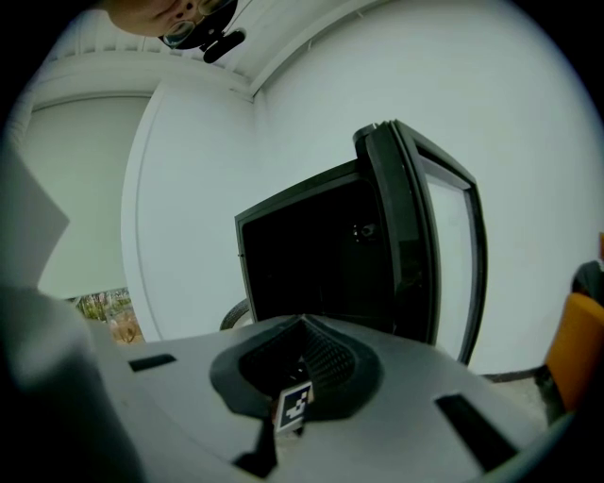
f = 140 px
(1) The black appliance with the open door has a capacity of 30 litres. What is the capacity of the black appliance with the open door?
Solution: 30 litres.
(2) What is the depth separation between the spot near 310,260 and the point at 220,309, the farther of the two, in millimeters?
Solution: 268 millimetres
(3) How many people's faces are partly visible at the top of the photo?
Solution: One.
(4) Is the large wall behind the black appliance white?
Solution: Yes, the wall behind it is white.
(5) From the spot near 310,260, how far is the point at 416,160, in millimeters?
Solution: 449 millimetres
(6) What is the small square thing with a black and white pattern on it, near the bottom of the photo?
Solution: It is a printed square marker tag.
